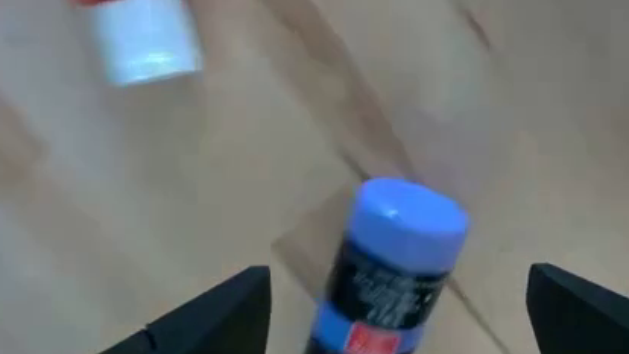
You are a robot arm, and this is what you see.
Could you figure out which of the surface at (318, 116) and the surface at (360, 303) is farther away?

Between the surface at (318, 116) and the surface at (360, 303), the one lying at greater depth is the surface at (318, 116).

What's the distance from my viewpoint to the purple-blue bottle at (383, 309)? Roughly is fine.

Along the camera's viewing axis, the purple-blue bottle at (383, 309) is 14 centimetres out.

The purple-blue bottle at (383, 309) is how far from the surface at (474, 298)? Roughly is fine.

distance from the surface at (474, 298) to the purple-blue bottle at (383, 309) is roughly 4 centimetres

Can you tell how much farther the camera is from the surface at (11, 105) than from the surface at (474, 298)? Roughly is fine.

The distance from the camera to the surface at (11, 105) exceeds that to the surface at (474, 298) by 4 centimetres.

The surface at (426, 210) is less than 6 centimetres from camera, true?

No

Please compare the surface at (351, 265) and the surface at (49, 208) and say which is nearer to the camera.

Comparing the surface at (351, 265) with the surface at (49, 208), the nearer to the camera is the surface at (351, 265).

